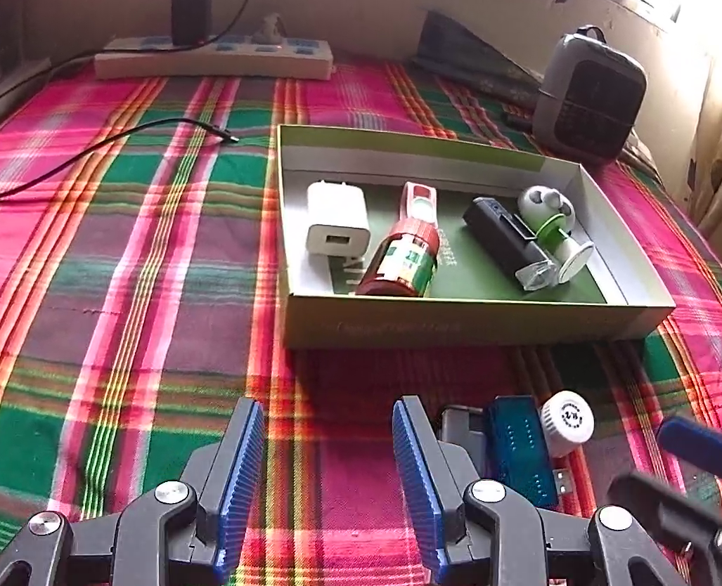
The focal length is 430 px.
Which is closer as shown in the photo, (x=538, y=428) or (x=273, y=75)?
(x=538, y=428)

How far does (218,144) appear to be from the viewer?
0.293 meters

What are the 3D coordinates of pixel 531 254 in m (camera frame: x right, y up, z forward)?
(0.100, 0.022, 0.240)

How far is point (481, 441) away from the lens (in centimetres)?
16.9

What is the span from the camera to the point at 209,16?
370mm

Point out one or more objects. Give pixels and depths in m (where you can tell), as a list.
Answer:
- black cable [80,158]
- shallow green box [467,313]: 0.187 m
- green-and-white spool [555,235]: 0.255 m
- white charger [337,228]: 0.220 m
- grey heater [590,98]: 0.365 m
- red bottle [400,263]: 0.192 m

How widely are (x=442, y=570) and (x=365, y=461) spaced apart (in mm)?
101

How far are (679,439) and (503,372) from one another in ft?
0.317

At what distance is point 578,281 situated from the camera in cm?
27.1

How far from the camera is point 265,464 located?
0.506 feet

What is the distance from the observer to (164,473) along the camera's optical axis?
0.465 ft

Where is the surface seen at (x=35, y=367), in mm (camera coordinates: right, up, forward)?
(-146, -34, 153)

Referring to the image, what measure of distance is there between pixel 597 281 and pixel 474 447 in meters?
0.178

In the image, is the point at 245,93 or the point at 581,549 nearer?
the point at 581,549

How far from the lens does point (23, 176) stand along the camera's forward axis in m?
0.233

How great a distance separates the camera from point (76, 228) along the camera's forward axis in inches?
8.42

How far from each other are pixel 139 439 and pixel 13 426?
6.1cm

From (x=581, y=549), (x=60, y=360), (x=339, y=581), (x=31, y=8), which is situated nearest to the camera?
(x=581, y=549)
